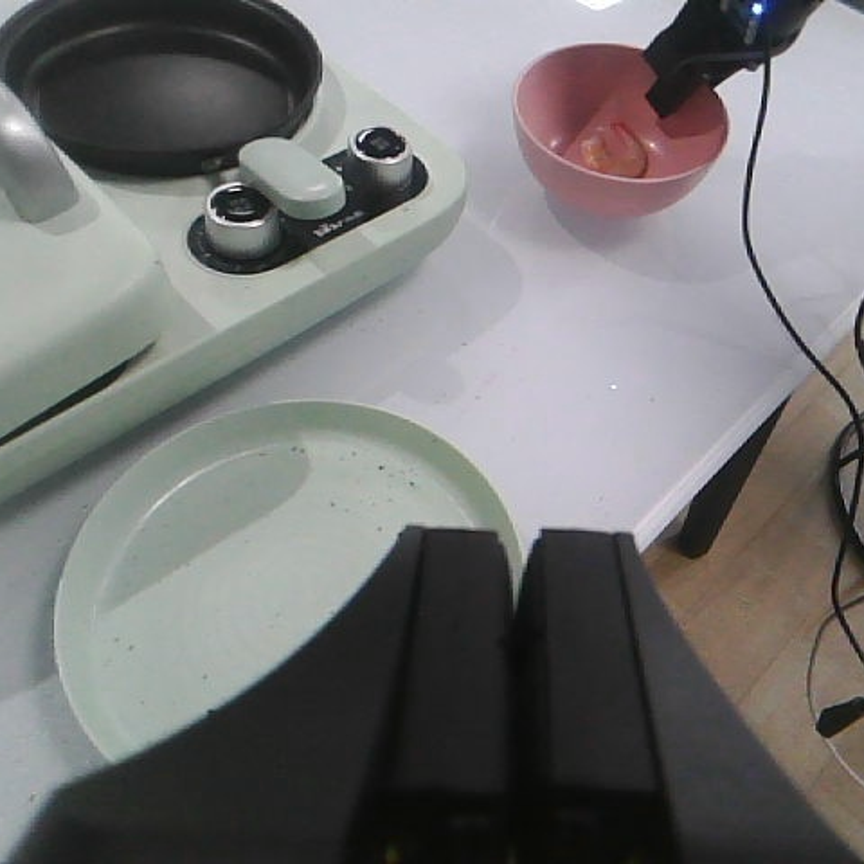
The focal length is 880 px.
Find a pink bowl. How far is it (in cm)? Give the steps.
Location: (576, 89)
Endpoints: (519, 79), (699, 181)
Span in pixels = sqrt((699 - 519)^2 + (181 - 79)^2) = 207 px
Actual span ≈ 12.5 cm
Depth = focal length * actual span / span in pixels = 880 * 12.5 / 207 = 53.1 cm
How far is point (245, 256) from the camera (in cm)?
41.7
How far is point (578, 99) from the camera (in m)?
0.567
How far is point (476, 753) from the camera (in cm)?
7.3
